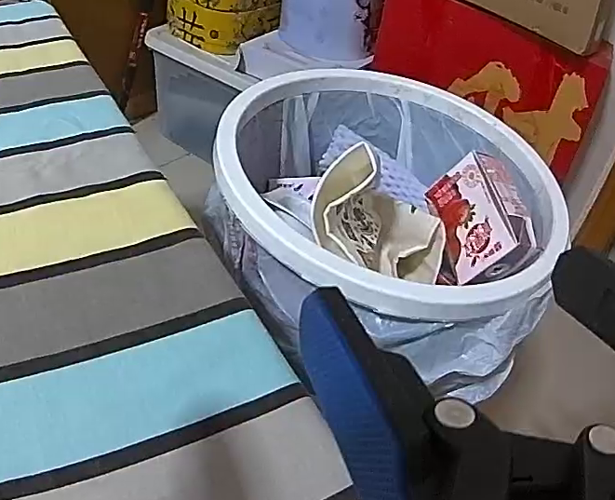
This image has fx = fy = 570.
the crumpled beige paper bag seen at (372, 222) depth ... 37.3 centimetres
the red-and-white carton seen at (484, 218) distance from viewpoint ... 34.0 centimetres
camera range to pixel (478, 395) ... 32.6 centimetres
